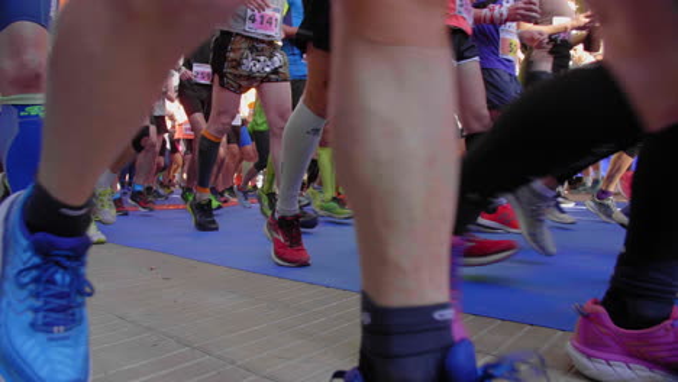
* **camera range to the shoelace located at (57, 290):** 103.9cm
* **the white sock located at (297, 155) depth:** 215.1cm
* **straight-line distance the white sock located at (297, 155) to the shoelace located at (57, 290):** 118.5cm
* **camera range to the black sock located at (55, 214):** 103.3cm
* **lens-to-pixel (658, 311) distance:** 120.4cm
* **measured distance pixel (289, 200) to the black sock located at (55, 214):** 123.2cm
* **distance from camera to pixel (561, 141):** 111.0cm
